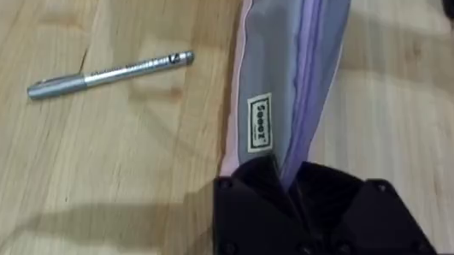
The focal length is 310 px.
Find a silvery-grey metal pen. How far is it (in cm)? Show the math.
Position in the image: (62, 85)
Opposite edges: (27, 92), (193, 59)
Size in the image = √((193 − 27)² + (92 − 59)²) = 169 px
True size ≈ 14.2 cm
Distance = focal length × true size / size in the image = 310 × 14.2 / 169 = 26.0 cm
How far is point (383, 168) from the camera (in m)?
0.29
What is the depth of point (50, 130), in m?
0.25
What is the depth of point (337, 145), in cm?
29.3
